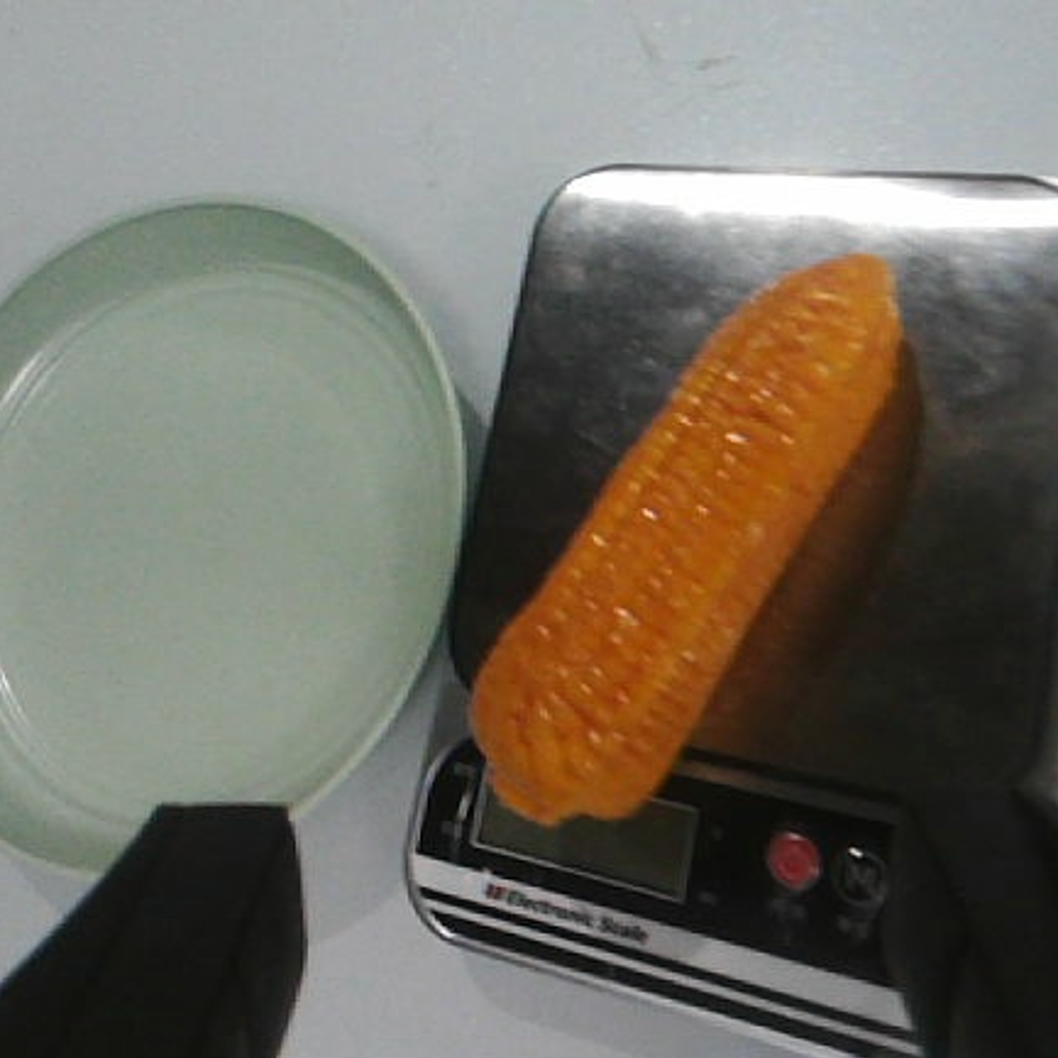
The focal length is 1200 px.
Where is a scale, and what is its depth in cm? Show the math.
Pixel: (729, 905)
Endpoints: (695, 1010), (842, 177)
Apparent size = sqrt((842 - 695)**2 + (1010 - 177)**2) = 846 px
True size ~ 19.4 cm
Distance = focal length * true size / apparent size = 1200 * 19.4 / 846 = 27.5 cm
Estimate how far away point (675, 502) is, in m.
0.240
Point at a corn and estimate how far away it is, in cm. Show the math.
Pixel: (599, 678)
Endpoints: (518, 811), (860, 256)
Apparent size = sqrt((860 - 518)**2 + (811 - 256)**2) = 652 px
True size ~ 13.5 cm
Distance = focal length * true size / apparent size = 1200 * 13.5 / 652 = 24.8 cm
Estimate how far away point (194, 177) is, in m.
0.401
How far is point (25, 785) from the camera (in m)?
0.349
